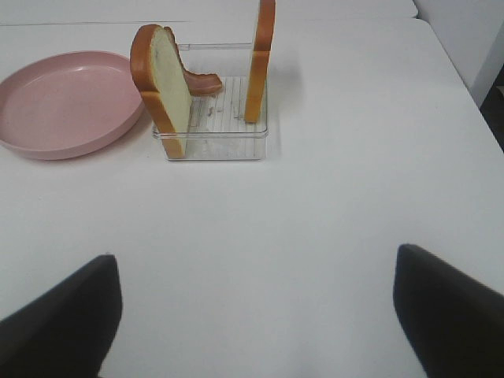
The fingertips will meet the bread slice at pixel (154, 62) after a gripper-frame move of 9.2 cm to the left, 3.6 cm up and 31.4 cm forward.
